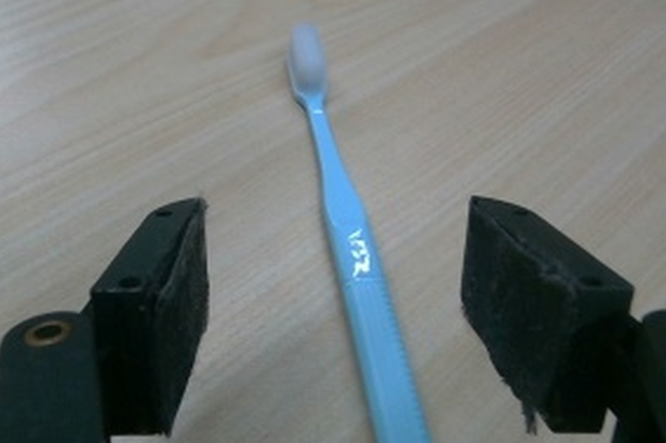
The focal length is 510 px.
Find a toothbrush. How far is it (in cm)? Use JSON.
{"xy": [398, 427], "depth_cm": 12.2}
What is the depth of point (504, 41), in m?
0.215
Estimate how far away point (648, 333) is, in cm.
6.2
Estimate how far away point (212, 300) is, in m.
0.142
